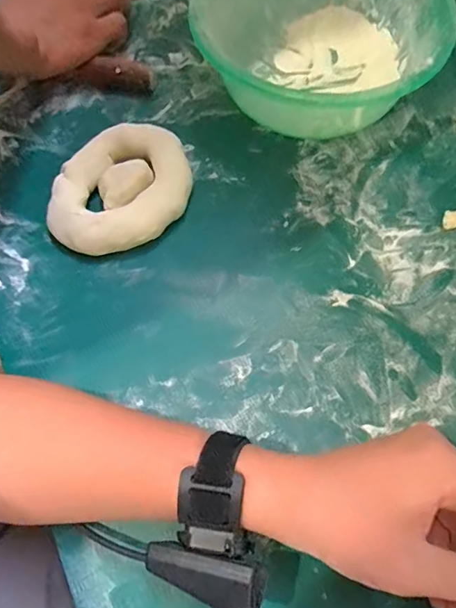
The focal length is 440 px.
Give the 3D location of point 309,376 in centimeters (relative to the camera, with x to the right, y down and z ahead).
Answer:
(6.4, 5.7, 34.5)

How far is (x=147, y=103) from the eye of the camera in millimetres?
477

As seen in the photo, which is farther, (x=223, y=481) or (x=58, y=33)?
(x=58, y=33)

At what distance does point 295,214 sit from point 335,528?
0.275 m

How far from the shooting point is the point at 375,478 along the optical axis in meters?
0.222

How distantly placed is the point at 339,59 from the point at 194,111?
0.166 meters

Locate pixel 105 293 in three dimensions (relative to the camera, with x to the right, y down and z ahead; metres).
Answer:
(-0.105, -0.008, 0.383)

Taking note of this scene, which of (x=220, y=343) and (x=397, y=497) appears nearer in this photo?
(x=397, y=497)

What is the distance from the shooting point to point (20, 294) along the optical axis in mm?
384

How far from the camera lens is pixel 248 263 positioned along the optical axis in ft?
1.285

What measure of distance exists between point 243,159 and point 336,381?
23.6 cm

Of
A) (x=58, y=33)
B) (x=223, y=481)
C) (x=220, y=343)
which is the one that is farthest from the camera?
(x=58, y=33)

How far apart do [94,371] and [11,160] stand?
0.244 metres

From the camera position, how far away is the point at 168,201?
0.393 meters

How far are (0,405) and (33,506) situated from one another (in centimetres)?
6.6

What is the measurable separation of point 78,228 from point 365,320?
25.2 cm

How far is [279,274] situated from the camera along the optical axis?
387 millimetres

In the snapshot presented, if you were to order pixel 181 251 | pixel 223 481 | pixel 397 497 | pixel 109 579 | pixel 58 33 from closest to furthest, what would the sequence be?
pixel 397 497 → pixel 223 481 → pixel 109 579 → pixel 181 251 → pixel 58 33

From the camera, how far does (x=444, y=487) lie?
0.209 meters

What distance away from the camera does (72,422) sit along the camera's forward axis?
0.889ft

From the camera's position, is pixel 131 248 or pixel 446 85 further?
pixel 446 85

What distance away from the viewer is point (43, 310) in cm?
37.8

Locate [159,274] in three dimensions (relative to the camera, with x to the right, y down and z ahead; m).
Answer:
(-0.059, -0.025, 0.390)
